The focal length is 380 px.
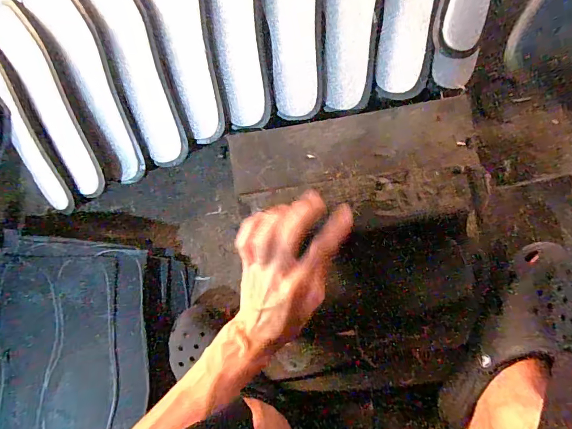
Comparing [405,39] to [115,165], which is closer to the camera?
[405,39]

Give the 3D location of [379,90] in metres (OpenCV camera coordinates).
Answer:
(0.117, -0.155, 0.467)

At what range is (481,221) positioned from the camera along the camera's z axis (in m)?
0.45

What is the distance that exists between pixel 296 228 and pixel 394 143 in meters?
0.19

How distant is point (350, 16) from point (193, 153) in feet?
0.85

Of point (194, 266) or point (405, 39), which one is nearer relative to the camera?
point (405, 39)

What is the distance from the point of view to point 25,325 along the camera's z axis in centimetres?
50.9

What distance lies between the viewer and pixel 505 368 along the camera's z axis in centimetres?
42.4

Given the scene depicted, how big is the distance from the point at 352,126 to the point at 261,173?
13.0 centimetres

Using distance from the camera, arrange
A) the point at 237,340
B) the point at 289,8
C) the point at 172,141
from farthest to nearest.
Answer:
the point at 172,141
the point at 289,8
the point at 237,340

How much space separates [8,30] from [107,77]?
0.464 feet

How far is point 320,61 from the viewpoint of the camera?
1.503 ft

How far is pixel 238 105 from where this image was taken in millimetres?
478

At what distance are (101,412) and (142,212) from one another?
0.29m

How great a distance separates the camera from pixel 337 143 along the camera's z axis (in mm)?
473

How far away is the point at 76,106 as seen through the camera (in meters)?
0.48

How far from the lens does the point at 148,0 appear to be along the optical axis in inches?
17.73

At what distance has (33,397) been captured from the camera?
0.51 metres

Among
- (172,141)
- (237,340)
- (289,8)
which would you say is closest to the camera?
(237,340)

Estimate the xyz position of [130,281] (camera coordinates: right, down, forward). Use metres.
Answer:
(-0.207, 0.088, 0.515)

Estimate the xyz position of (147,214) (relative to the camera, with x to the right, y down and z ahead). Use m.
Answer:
(-0.190, -0.001, 0.524)

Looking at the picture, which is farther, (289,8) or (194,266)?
(194,266)

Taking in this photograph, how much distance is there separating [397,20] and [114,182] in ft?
1.34
